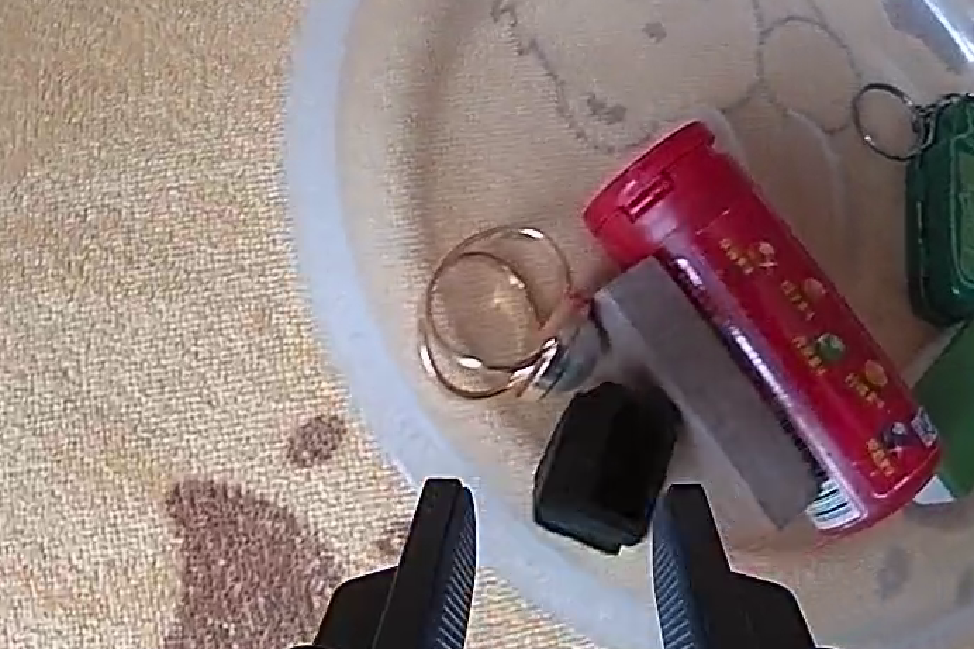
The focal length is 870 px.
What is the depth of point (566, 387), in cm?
16.8
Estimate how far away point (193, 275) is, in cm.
17.1
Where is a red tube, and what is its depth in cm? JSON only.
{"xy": [683, 207], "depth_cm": 17.2}
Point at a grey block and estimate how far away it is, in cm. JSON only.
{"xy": [667, 347], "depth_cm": 16.5}
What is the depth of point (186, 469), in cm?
15.9
